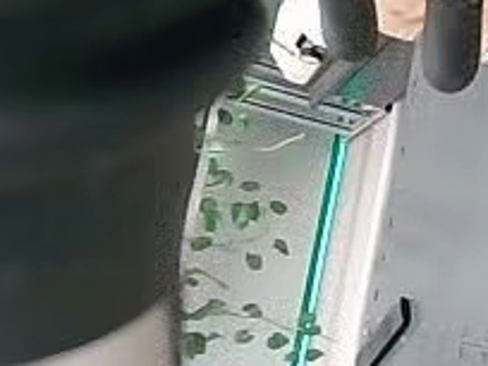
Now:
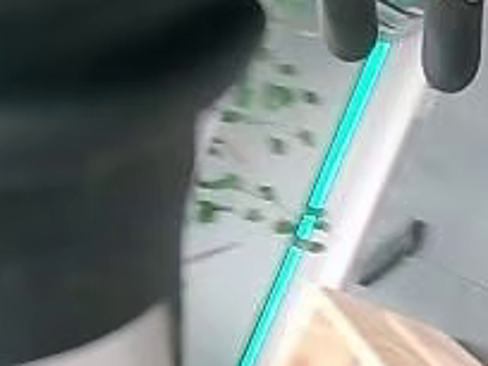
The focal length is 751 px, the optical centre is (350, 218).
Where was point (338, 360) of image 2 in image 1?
out of view
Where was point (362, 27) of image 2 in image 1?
on the gripper
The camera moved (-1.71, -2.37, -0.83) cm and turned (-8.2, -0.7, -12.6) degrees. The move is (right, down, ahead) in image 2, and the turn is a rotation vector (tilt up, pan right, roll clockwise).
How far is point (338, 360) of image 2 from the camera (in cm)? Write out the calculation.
Same point in image 1: out of view, so can't triangulate
Depth ≈ 68.0 cm
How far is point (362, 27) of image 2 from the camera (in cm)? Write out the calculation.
Same point in image 1: it moves with the camera, so can't triangulate
Depth ≈ 18.7 cm
